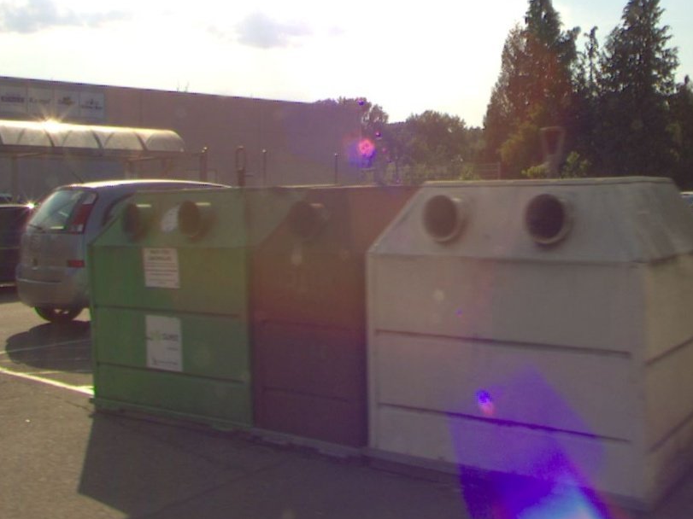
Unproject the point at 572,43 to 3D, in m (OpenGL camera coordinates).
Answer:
(11.17, 10.23, -40.25)

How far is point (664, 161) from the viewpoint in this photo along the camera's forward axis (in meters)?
36.0

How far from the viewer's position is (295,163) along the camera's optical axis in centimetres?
3006

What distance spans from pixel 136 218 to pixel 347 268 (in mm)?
1870

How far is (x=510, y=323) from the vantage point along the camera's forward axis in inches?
156

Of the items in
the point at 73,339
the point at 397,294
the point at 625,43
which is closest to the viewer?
the point at 397,294

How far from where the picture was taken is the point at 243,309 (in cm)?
500

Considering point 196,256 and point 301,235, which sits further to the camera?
point 196,256

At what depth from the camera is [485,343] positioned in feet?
13.3

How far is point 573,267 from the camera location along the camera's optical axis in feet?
12.2

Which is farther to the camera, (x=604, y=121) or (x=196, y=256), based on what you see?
(x=604, y=121)

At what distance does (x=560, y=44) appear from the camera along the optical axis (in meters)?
42.0

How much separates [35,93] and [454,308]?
23.4 m

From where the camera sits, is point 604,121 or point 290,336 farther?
point 604,121

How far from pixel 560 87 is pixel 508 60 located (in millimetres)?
5175

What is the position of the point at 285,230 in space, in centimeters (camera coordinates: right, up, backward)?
(-34, 16, -485)

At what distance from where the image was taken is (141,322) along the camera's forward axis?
18.4 ft

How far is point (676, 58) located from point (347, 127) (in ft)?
55.8

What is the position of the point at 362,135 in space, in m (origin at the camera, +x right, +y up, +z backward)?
(0.67, 4.53, -31.69)

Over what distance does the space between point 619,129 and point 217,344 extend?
36.5m

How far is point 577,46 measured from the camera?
1665 inches

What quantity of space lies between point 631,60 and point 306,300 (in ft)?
119

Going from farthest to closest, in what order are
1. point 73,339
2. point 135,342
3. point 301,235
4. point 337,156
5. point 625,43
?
point 625,43
point 337,156
point 73,339
point 135,342
point 301,235
